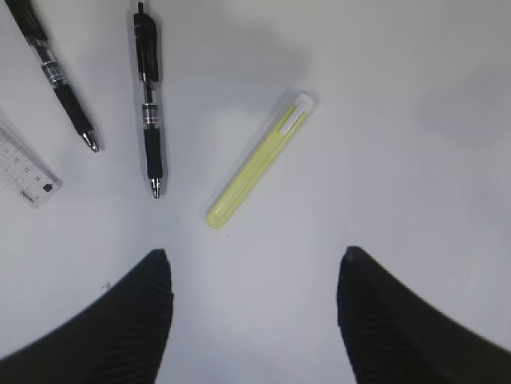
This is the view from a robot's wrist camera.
the yellow-green knife near (260, 159) distance along gripper axis = 186 mm.
sideways offset of the yellow-green knife near (260, 159) from fingertips = Right 9 mm.
